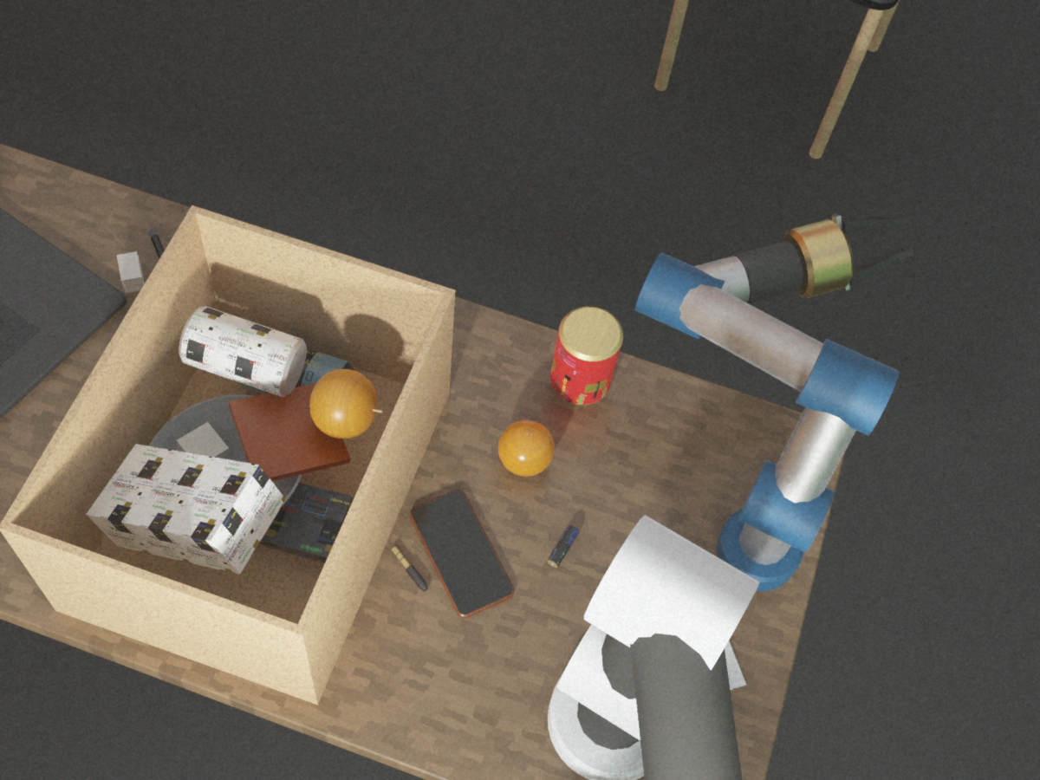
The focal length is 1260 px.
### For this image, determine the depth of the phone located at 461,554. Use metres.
Roughly 1.41 m from the viewpoint.

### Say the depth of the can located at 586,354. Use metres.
Estimated at 1.43 m.

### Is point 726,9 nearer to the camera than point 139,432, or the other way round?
Point 139,432, by the look of it.

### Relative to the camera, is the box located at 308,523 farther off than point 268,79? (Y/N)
N.

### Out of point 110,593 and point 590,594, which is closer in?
That's point 110,593.

